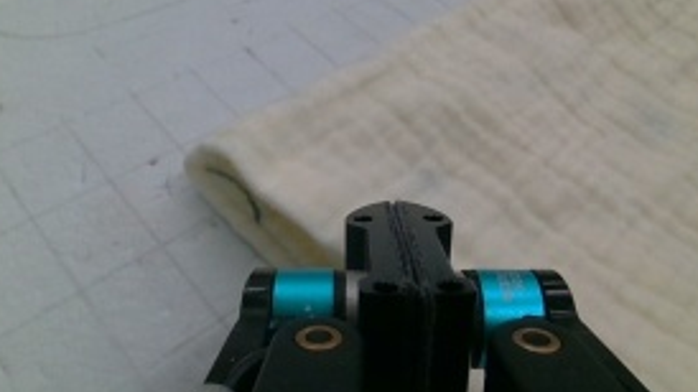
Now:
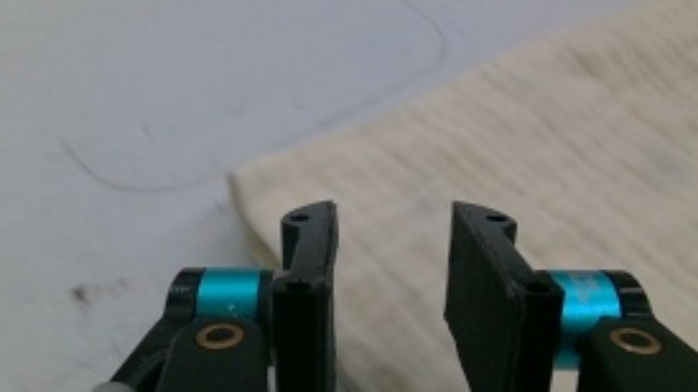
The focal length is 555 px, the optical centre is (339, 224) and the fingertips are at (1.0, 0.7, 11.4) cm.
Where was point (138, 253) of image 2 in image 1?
[18, 84]
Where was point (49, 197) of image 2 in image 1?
out of view
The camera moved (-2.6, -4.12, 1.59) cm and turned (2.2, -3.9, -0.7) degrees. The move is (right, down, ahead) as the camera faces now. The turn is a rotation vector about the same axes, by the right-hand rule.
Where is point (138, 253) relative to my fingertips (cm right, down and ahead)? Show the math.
Match in image 1: (18, 84)
Lens distortion: small
Without the rotation = (18, 84) rotated by (-2.2, 3.9, 0.7) degrees = (71, 107)
Shift in y = 107 − 253 = -146 px
Pixels from centre = 107 − 224 = -117 px
Depth = (focal length × move down − pixels from centre × move ahead) / shift = (555 × (-4.12) − (-117) × 1.59) / (-146) = (-2286.6 − (-186.03)) / (-146) = -2100.57 / (-146) = 14.4 cm
Right of the camera = (x − centre x) × depth / focal length = (138 − 339) × 14.4 / 555 = -5.2 cm
Down from the camera = (y − centre y) × depth / focal length = (253 − 224) × 14.4 / 555 = 0.8 cm
From the fingertips = (right, down, depth) − fingertips = (-5.2, 0.8, 14.4) − (1.0, 0.7, 11.4) = (-6.2, 0.1, 3.0) cm
Between the fingers? no
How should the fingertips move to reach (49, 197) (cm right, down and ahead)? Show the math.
Match in image 1: out of view, so can't triangulate
Depth ≈ 15.2 cm
Right of the camera = (x − centre x) × depth / focal length = (49 − 339) × 15.2 / 555 = -7.9 cm
Down from the camera = (y − centre y) × depth / focal length = (197 − 224) × 15.2 / 555 = -0.7 cm
From the fingertips = (right, down, depth) − fingertips = (-7.9, -0.7, 15.2) − (1.0, 0.7, 11.4) = (-8.9, -1.4, 3.8) cm
Between the fingers? no
